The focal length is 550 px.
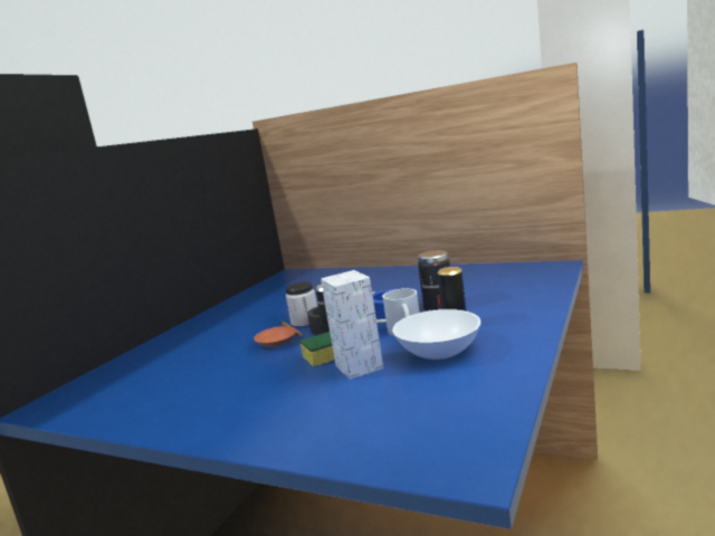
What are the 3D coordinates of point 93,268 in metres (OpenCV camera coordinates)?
(-0.639, 0.001, 1.339)

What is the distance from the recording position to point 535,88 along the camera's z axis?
1517 millimetres

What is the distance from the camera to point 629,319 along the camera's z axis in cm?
220.3

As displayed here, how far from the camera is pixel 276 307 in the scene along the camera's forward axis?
1.60 m

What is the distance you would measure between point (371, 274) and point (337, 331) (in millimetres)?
751

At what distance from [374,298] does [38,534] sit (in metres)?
0.91

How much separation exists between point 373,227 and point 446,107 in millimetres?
451

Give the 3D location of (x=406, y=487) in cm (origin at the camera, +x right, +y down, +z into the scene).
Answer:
(6.4, 28.7, 72.3)

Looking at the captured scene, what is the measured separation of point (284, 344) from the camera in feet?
4.24

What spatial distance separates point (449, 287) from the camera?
3.918 feet

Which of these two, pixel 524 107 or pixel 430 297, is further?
pixel 524 107

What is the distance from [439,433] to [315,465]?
19.0 centimetres

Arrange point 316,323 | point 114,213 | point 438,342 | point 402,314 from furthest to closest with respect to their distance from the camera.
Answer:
point 114,213 > point 316,323 > point 402,314 > point 438,342

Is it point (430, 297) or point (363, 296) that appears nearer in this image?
point (363, 296)

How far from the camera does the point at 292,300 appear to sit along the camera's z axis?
4.525 feet

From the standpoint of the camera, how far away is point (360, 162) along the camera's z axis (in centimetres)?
180.6

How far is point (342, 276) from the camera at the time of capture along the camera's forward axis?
1.08 m
